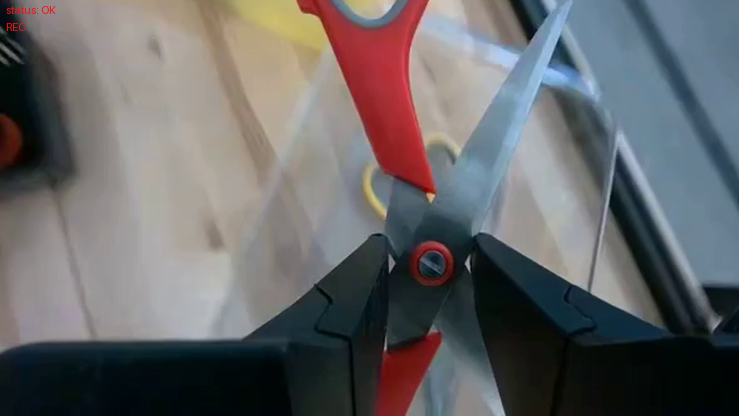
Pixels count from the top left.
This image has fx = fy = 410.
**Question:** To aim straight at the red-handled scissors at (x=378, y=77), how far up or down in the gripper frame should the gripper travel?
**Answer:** 4.5 cm up in the wrist view.

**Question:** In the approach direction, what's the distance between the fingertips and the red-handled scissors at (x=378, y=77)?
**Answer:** 1.4 cm more.

